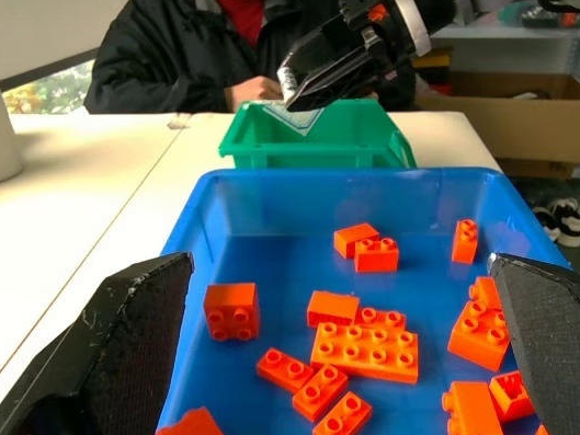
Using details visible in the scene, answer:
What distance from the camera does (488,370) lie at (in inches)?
9.54

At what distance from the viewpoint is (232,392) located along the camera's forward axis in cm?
23.9

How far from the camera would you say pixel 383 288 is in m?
0.31

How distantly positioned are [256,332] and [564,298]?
8.53 inches

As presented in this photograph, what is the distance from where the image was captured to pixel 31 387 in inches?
2.23

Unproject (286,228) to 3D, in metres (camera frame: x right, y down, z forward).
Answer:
(-0.003, 0.010, 0.366)

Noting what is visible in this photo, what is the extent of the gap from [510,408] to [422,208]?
17.8cm

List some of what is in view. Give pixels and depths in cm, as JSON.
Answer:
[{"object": "dark jacket", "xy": [227, 35], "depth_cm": 85.5}]

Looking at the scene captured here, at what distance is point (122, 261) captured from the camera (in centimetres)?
35.7

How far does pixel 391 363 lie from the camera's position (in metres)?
0.24

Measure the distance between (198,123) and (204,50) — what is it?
10.58 inches

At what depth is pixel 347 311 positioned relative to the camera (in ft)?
0.88

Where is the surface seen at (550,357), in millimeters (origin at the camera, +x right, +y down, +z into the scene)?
(46, 25, 74)

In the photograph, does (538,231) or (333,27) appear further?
(333,27)

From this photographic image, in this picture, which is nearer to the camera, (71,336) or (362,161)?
(71,336)

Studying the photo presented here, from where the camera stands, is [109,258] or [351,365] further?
[109,258]

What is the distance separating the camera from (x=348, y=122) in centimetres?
45.8

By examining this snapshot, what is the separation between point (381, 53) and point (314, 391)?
0.22 m
